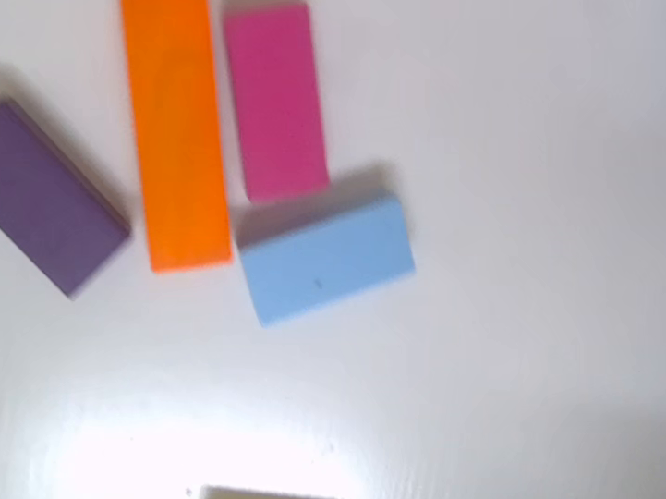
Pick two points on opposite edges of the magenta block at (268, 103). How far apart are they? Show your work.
Physical size ≈ 2.8 cm
Edges: (235, 108), (319, 96)
Size in the image = √((319 − 235)² + (108 − 96)²) = 85 px
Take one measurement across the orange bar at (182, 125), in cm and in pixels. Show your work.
Physical size ≈ 2.7 cm
Edges: (136, 130), (218, 122)
Size in the image = √((218 − 136)² + (130 − 122)²) = 82 px
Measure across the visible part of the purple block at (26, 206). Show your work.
Physical size ≈ 3.0 cm
Edges: (2, 230), (70, 164)
Size in the image = √((70 − 2)² + (230 − 164)²) = 95 px
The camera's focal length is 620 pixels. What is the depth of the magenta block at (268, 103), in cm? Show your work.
Depth = focal length × physical size ÷ size in the image = 620 × 2.8 ÷ 85 = 20.4 cm
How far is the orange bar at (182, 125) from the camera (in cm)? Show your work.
Depth = focal length × physical size ÷ size in the image = 620 × 2.7 ÷ 82 = 20.4 cm
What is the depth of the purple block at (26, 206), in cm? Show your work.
Depth = focal length × physical size ÷ size in the image = 620 × 3.0 ÷ 95 = 19.6 cm
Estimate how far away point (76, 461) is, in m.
0.229
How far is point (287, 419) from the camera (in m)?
0.239
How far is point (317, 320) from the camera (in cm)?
23.4
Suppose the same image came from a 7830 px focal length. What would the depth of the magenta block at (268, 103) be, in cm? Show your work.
Depth = focal length × physical size ÷ size in the image = 7830 × 2.8 ÷ 85 = 257.9 cm
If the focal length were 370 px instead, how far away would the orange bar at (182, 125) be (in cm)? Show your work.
Depth = focal length × physical size ÷ size in the image = 370 × 2.7 ÷ 82 = 12.2 cm
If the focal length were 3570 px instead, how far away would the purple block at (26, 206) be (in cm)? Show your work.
Depth = focal length × physical size ÷ size in the image = 3570 × 3.0 ÷ 95 = 112.7 cm
